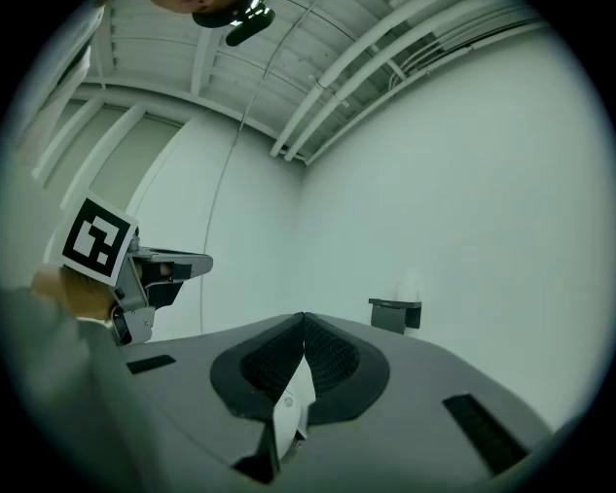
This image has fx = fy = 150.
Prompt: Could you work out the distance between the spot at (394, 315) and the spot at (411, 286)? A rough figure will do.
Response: Just about 166 mm.

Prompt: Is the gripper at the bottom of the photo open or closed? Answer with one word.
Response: Closed

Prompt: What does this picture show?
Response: A fisheye view of a white-walled room with exposed pipes along the ceiling, with a grey gripper in front and another handheld gripper bearing a black and white marker on the left.

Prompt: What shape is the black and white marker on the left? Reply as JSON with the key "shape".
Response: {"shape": "square"}

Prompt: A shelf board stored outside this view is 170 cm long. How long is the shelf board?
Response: The shelf board is 170 cm long.

